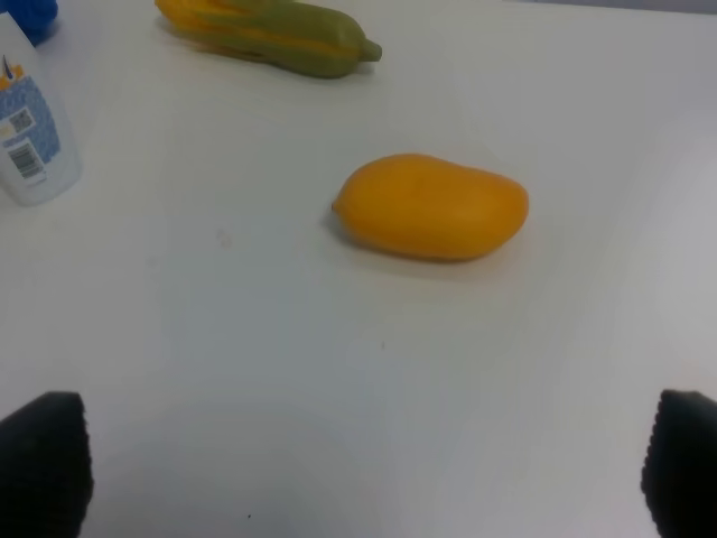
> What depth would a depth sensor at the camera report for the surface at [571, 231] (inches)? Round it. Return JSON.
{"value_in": 18}
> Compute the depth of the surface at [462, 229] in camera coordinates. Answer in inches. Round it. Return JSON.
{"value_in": 16}
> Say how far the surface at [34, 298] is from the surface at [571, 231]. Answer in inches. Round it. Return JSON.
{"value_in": 14}
